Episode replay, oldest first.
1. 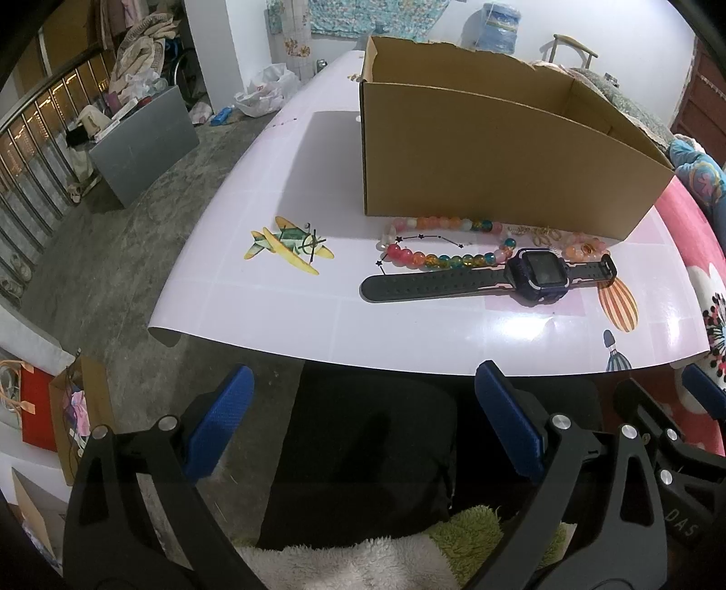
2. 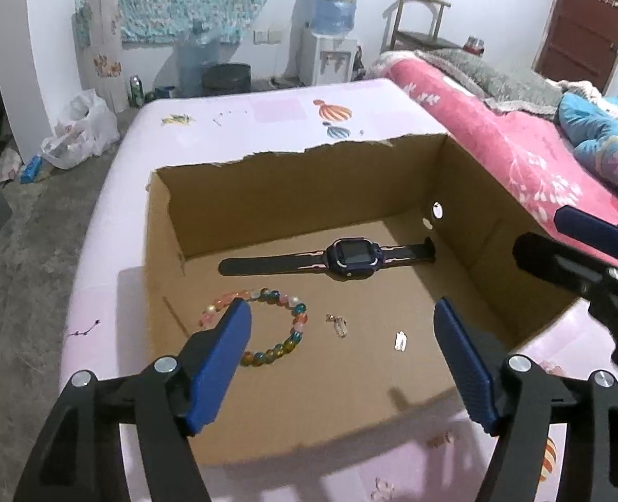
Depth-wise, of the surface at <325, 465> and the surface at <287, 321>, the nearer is the surface at <325, 465>.
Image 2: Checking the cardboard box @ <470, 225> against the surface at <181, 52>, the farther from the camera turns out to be the surface at <181, 52>.
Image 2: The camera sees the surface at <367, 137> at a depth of 50.0 cm.
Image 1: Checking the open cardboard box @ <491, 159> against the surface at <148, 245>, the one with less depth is the open cardboard box @ <491, 159>.
